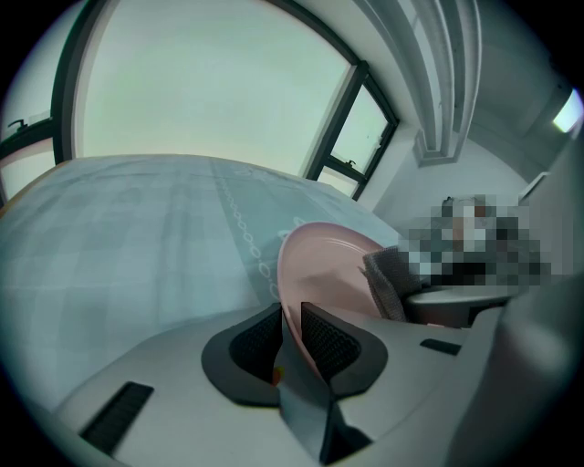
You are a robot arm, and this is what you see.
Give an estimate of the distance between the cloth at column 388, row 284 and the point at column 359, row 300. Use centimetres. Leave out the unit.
6.0
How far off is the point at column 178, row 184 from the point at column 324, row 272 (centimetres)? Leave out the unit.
30.0
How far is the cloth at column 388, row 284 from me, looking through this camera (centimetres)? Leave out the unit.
10.2
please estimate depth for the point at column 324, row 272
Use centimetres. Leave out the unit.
15.9
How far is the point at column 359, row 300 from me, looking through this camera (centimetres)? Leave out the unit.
14.9
